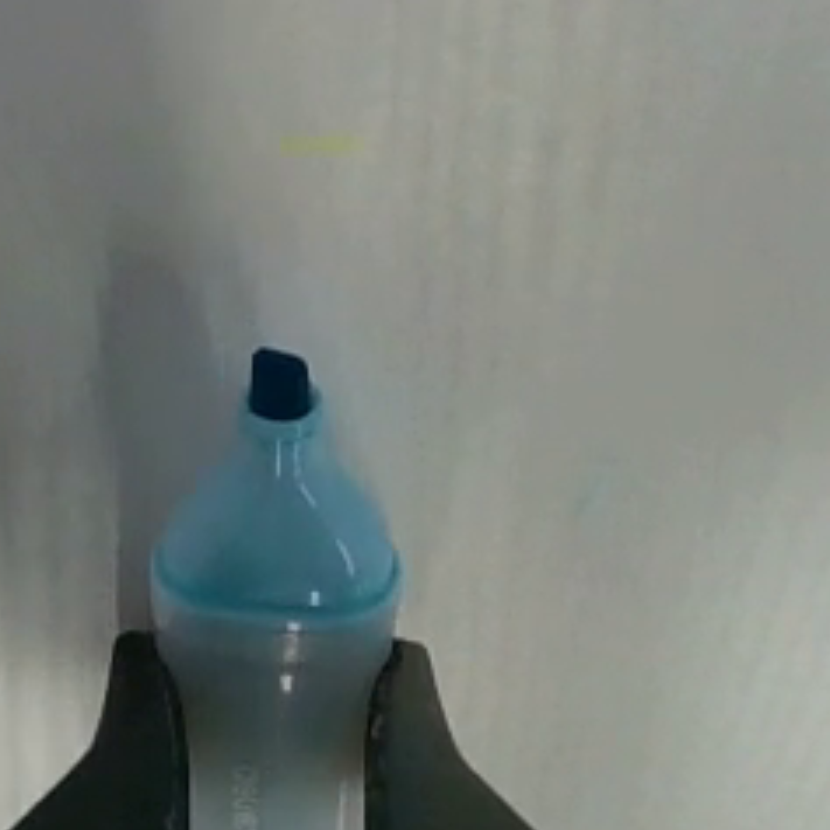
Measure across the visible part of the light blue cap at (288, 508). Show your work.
Physical size ≈ 2.1 cm
Opposite edges: (215, 470), (398, 567)
Size in the image = √((398 − 215)² + (567 − 470)²) = 207 px
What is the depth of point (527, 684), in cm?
16.7
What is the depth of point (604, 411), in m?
0.14
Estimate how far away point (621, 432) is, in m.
0.14
